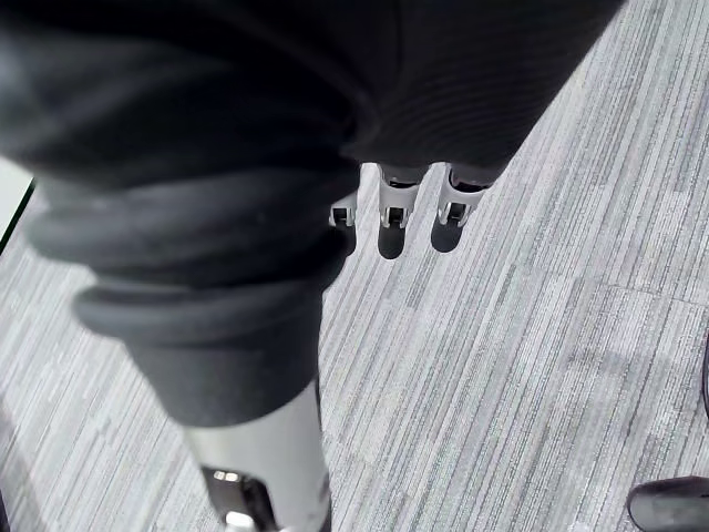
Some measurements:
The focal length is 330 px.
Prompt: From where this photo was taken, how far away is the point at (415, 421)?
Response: Approx. 58.4 cm.

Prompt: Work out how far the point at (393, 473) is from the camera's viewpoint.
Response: Approx. 57.9 cm.

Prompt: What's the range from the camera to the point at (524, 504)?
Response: Approx. 49.6 cm.

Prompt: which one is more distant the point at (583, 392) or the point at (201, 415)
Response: The point at (583, 392).

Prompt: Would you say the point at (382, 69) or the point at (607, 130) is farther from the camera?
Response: The point at (607, 130).

